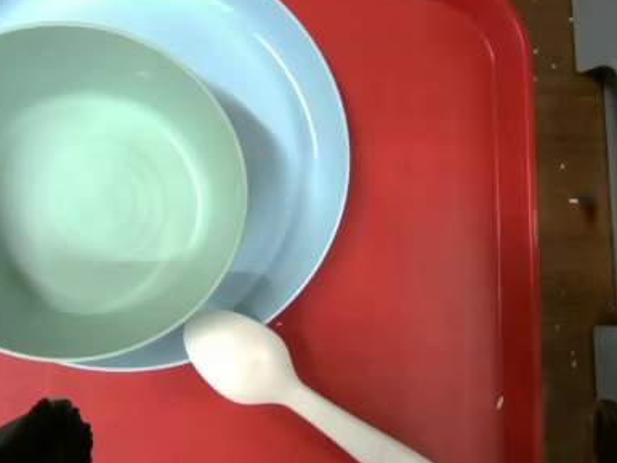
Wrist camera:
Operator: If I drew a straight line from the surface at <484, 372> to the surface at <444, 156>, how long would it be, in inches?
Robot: 4.7 inches
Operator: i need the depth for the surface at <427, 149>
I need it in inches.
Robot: Its depth is about 10.9 inches.
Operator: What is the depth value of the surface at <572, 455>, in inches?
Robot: About 11.2 inches.
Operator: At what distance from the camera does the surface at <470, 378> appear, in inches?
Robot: The depth is 10.7 inches.
